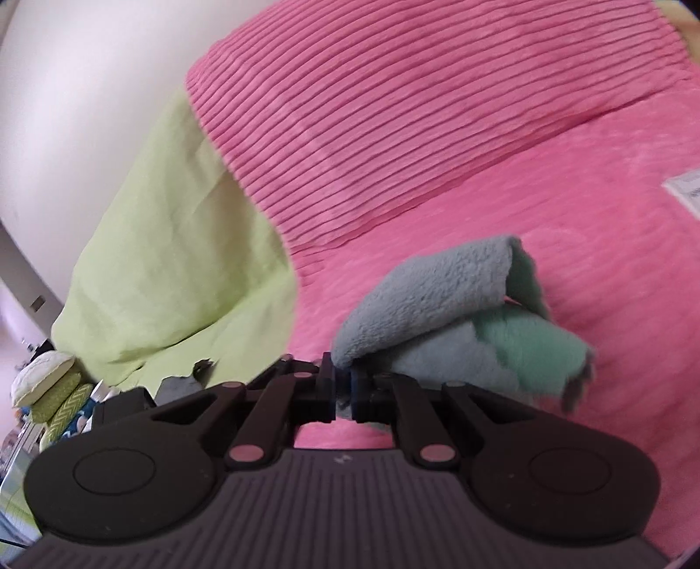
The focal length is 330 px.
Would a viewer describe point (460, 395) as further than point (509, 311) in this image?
No

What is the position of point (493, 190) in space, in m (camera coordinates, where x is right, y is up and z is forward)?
(0.185, 0.125, 0.374)

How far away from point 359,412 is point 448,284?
5.2cm

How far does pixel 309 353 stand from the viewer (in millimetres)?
385

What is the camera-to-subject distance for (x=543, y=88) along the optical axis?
1.096 ft

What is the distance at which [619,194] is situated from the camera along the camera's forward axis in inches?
8.60

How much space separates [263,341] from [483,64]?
567 mm

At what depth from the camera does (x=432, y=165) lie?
443 mm

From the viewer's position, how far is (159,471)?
4.6cm

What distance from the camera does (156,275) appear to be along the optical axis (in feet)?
2.372

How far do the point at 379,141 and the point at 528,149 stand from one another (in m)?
0.222

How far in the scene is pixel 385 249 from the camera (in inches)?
17.53

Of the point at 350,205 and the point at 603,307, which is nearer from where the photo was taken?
the point at 603,307

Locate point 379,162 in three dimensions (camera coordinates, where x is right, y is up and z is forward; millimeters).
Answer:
(47, 188, 460)

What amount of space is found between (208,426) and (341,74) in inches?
19.08

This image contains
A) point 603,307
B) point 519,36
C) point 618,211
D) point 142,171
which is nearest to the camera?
point 603,307

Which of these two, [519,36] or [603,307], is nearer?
[603,307]

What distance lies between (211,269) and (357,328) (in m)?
0.650

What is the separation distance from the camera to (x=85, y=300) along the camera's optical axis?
894mm

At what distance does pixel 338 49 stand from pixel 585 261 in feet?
1.400

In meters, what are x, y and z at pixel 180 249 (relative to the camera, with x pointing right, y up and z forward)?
(-0.380, 0.090, 0.670)

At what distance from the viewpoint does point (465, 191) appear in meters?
0.420

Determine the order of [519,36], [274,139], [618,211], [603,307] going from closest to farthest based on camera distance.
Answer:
[603,307]
[618,211]
[519,36]
[274,139]
